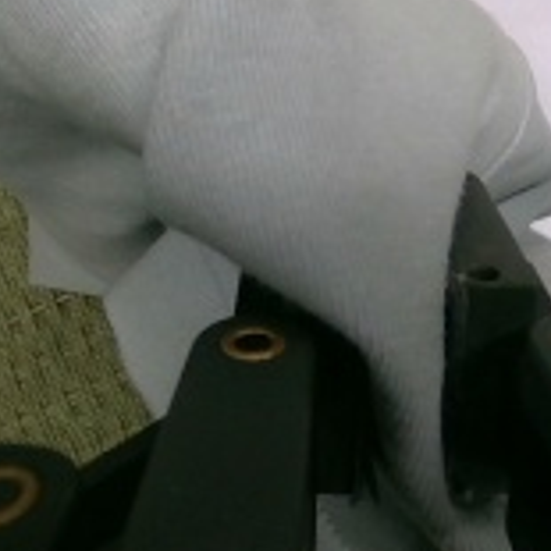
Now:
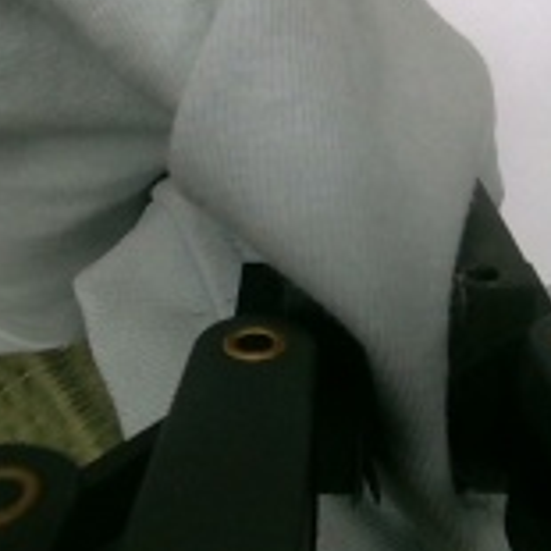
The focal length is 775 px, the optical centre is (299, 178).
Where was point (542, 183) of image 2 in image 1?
out of view
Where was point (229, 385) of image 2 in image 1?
on the gripper
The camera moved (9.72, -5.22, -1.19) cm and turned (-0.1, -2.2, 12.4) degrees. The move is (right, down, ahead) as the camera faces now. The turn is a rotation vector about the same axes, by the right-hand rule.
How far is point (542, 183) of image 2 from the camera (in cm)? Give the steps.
Same point in image 1: out of view, so can't triangulate
Estimated depth ≈ 41.7 cm
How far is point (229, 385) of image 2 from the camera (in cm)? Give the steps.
Same point in image 1: it moves with the camera, so can't triangulate
Estimated depth ≈ 7.0 cm
